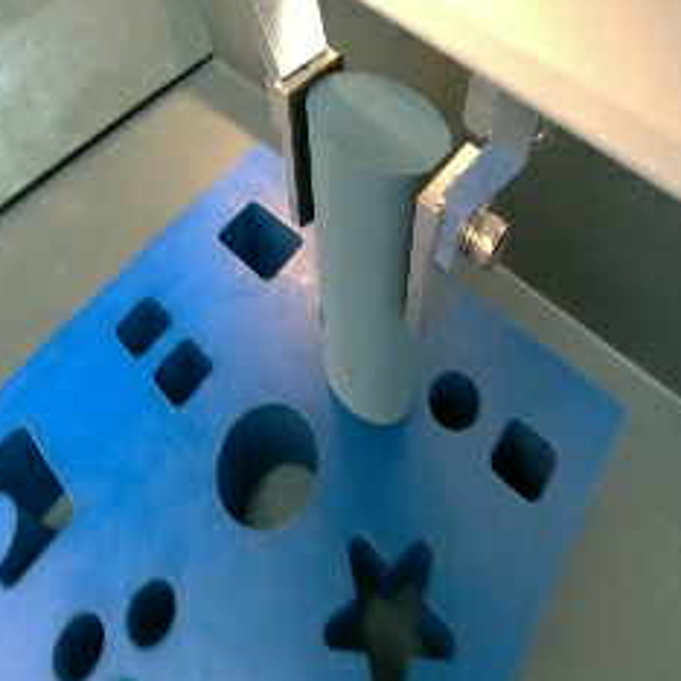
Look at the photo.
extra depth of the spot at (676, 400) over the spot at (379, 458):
57 mm
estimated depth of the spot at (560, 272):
265 mm
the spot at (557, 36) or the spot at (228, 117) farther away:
the spot at (228, 117)
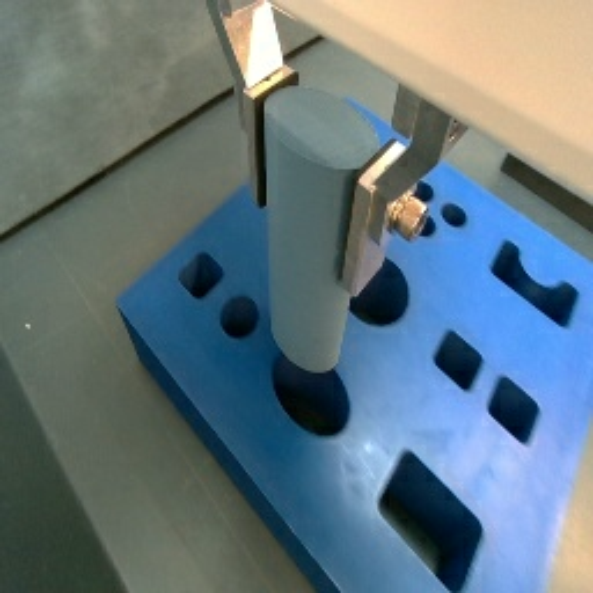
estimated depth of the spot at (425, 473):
178 mm
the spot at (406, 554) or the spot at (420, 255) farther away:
the spot at (420, 255)
